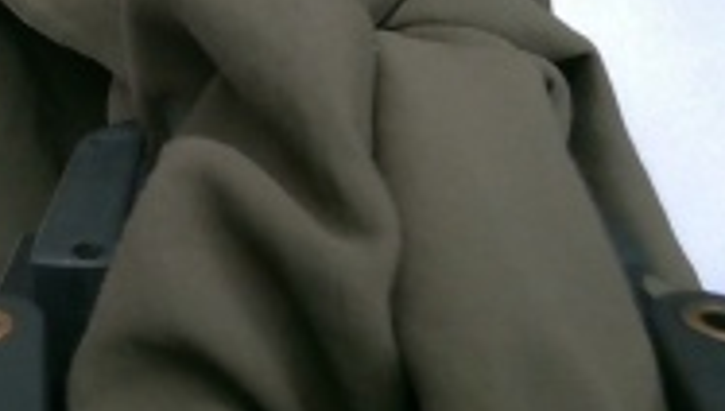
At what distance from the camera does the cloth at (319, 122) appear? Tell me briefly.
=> Close to 7.6 cm.
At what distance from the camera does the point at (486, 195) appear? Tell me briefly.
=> Close to 7.7 cm.
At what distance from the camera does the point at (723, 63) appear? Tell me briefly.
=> Close to 38.9 cm.
